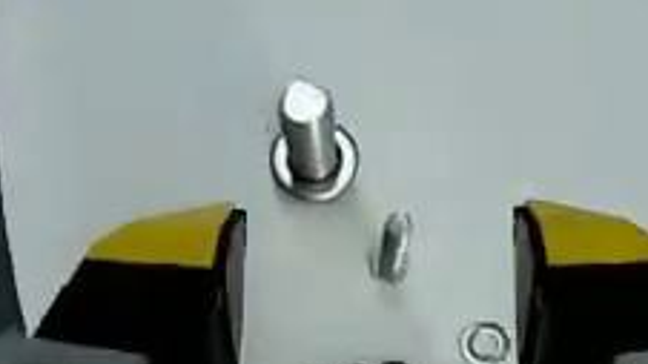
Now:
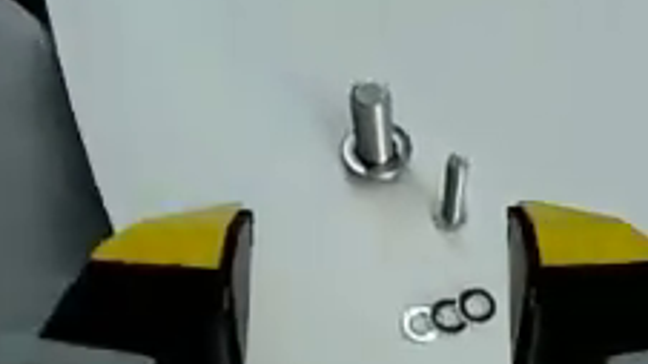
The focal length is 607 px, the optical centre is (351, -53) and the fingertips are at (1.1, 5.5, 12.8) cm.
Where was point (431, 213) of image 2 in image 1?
[367, 256]
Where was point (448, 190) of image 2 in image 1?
[388, 242]
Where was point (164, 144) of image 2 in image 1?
[81, 92]
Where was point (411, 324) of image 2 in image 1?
out of view
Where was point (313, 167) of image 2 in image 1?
[241, 159]
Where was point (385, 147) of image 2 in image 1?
[324, 161]
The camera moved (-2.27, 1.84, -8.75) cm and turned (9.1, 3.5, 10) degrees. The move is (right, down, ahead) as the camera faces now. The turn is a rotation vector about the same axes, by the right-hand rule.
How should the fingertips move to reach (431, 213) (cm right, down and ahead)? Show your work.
Match in image 1: (367, 256)
Lens distortion: large, but it has little effect on this depth
Without the rotation = (367, 256) rotated by (-9.1, -3.5, -10) degrees = (397, 383)
Parallax in y = 383 - 213 = 170 px
Pixels from centre = 383 - (-53) = 436 px
Depth = (focal length * move down - pixels from centre * move ahead) / parallax = (607 * 1.84 - 436 * (-8.75)) / 170 = (1116.88 - (-3815)) / 170 = 4931.88 / 170 = 29.0 cm
Right of the camera ~ 4.2 cm
Down from the camera ~ 13.8 cm
Offset = (right, down, depth) - fingertips = (4.2, 13.8, 29.0) - (1.1, 5.5, 12.8) = (3.1, 8.3, 16.2) cm
Between the fingers? no
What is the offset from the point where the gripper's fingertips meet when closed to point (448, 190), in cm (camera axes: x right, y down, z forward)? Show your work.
Match in image 1: (388, 242)
Lens distortion: large, but it has little effect on this depth
Without the rotation = (388, 242) rotated by (-9.1, -3.5, -10) degrees = (417, 361)
Parallax in y = 361 - 190 = 171 px
Pixels from centre = 361 - (-53) = 414 px
Depth = (focal length * move down - pixels from centre * move ahead) / parallax = (607 * 1.84 - 414 * (-8.75)) / 171 = (1116.88 - (-3622.5)) / 171 = 4739.38 / 171 = 27.7 cm
Right of the camera ~ 4.8 cm
Down from the camera ~ 11.9 cm
Offset = (right, down, depth) - fingertips = (4.8, 11.9, 27.7) - (1.1, 5.5, 12.8) = (3.7, 6.4, 14.9) cm
Between the fingers? no
